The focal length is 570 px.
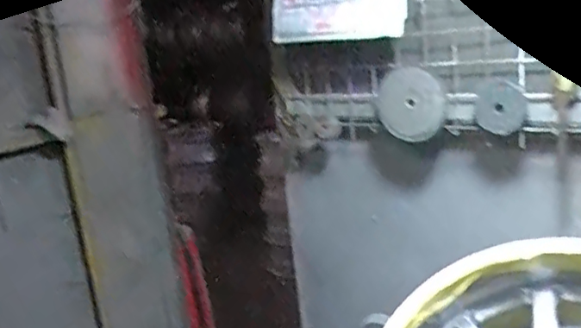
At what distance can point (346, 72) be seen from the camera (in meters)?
1.117

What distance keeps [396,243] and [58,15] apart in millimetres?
919

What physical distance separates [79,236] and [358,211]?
81.6 centimetres

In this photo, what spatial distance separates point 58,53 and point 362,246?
88.2cm

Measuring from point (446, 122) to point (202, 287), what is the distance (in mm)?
1153

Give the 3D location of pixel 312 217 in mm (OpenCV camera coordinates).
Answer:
(49, 117, 1271)

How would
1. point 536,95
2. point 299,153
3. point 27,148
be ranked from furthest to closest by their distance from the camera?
1. point 27,148
2. point 299,153
3. point 536,95

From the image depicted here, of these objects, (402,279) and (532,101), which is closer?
(532,101)

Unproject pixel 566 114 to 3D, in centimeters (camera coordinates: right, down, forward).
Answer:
(41.6, -7.5, 86.4)

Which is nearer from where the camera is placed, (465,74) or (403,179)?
(465,74)

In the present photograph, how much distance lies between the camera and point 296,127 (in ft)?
3.901

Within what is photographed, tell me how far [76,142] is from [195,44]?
3.597 ft

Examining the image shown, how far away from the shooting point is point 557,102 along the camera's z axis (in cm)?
88.2

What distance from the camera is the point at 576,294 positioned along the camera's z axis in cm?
81.2

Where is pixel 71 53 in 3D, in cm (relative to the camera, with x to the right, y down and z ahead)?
(-56.0, -28.3, 146.6)

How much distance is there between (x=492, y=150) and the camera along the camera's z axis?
1012 mm

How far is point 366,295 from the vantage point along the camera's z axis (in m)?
1.272

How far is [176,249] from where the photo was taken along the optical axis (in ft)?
5.516

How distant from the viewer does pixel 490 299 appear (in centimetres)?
83.7

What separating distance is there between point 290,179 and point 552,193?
1.718ft

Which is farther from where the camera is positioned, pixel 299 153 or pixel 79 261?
pixel 79 261

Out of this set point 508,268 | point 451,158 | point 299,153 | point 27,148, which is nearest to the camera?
point 508,268

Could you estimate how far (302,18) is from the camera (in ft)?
3.509
